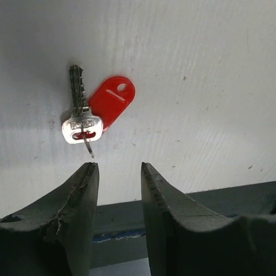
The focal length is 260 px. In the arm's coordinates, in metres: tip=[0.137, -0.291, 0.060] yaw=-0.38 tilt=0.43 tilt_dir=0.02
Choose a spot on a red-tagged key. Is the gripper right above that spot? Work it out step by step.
Red-tagged key: at (81, 122)
Spot straight below the gripper: (102, 134)
Offset right in the picture ≈ -0.012 m
Offset up in the picture ≈ 0.012 m
Picture right, in the arm's axes = (cos(yaw), sin(yaw)) = (cos(-0.38), sin(-0.38)) = (0.929, -0.371)
Picture up, in the arm's axes = (-sin(yaw), cos(yaw)) = (0.371, 0.929)
Move = offset right × picture right + offset up × picture up = -0.012 × (0.929, -0.371) + 0.012 × (0.371, 0.929) = (-0.007, 0.016) m
Goal = tip + move = (0.137, -0.291) + (-0.007, 0.016) = (0.130, -0.275) m
Distance to move = √((-0.007)² + 0.016²) = 0.017 m
Lined up (within 0.02 m)? 0.017 < 0.02, so yes
